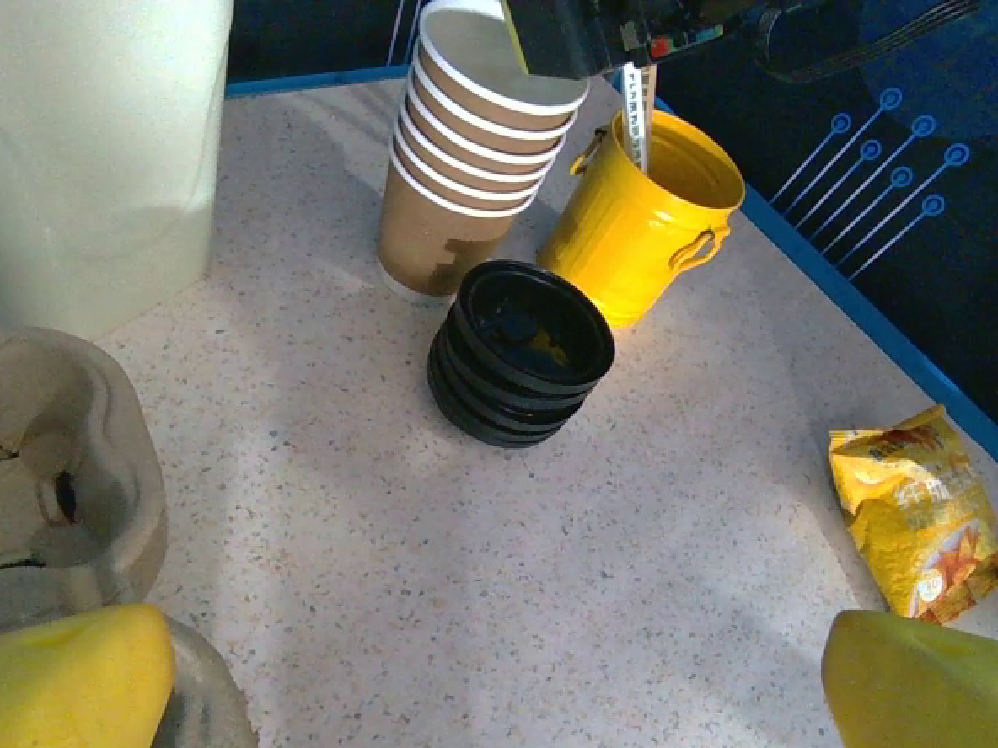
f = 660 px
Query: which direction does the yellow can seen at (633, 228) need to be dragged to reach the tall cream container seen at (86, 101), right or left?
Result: Left
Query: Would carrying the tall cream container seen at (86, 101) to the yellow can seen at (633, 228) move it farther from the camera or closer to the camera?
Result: Farther
